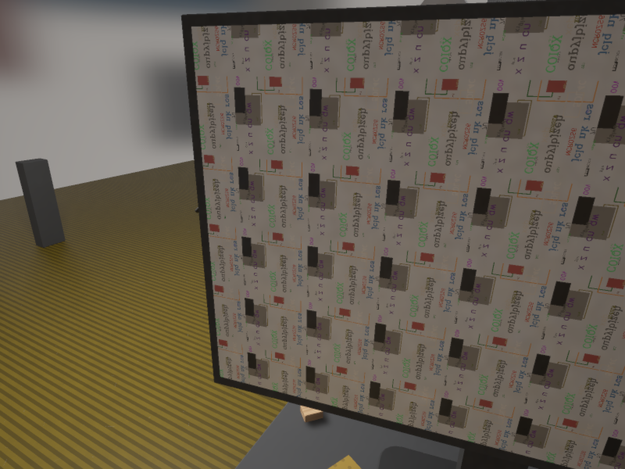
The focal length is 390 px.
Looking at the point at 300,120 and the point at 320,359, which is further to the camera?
the point at 320,359

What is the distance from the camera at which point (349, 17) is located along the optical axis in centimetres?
27.3

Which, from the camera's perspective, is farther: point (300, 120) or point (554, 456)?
point (554, 456)

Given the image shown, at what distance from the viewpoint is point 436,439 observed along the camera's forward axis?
0.370 m

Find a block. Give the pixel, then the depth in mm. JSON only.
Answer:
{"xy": [310, 413], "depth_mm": 544}

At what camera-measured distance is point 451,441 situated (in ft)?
1.197

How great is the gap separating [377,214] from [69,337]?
2.047m

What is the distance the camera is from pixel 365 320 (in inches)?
13.78

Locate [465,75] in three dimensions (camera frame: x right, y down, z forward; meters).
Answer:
(0.102, -0.106, 0.262)

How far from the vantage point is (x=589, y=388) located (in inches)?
12.08

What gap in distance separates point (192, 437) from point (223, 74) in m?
1.382

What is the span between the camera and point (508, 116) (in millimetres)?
263

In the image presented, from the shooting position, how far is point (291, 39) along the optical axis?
289mm

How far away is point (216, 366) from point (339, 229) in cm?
21.9

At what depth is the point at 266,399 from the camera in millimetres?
1536

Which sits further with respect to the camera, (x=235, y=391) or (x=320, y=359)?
(x=235, y=391)

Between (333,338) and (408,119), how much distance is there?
8.07 inches

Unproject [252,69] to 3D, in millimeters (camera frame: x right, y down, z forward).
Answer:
(-46, -128, 306)
